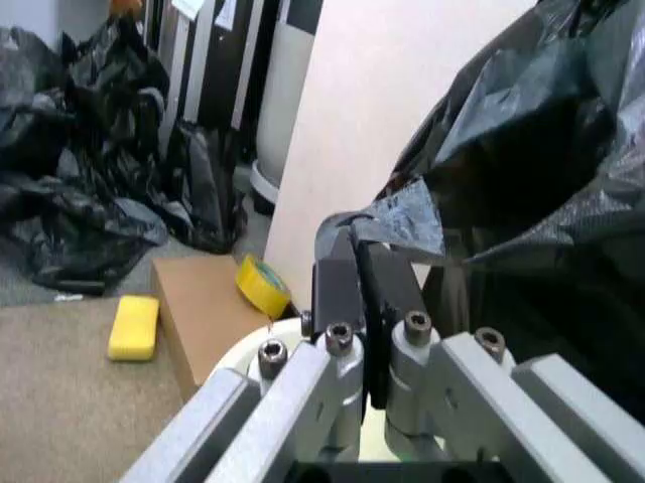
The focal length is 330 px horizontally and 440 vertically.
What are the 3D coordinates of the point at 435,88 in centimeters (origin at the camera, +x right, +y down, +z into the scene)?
(18.1, -17.9, 50.1)

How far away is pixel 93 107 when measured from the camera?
2.585ft

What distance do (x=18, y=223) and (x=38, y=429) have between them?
36.6 centimetres

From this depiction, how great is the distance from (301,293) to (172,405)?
310 mm

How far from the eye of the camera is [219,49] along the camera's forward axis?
42.77 inches

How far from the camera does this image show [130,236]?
77.9 centimetres

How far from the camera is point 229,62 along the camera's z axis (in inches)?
43.92

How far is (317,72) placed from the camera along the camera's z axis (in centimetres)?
70.5

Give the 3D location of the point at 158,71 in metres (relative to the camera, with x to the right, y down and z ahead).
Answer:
(-0.458, -0.368, 0.930)

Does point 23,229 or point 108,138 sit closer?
point 23,229

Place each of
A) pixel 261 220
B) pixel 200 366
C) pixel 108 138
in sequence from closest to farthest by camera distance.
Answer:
pixel 200 366 < pixel 108 138 < pixel 261 220

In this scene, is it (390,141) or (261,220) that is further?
(261,220)

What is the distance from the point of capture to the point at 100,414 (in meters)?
0.453

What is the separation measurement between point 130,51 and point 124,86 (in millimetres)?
81

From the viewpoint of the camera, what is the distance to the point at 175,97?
105.8cm

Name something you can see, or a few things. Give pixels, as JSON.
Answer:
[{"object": "garbage bag", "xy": [403, 215]}]

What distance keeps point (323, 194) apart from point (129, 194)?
0.546m

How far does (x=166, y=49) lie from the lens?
1.067 metres
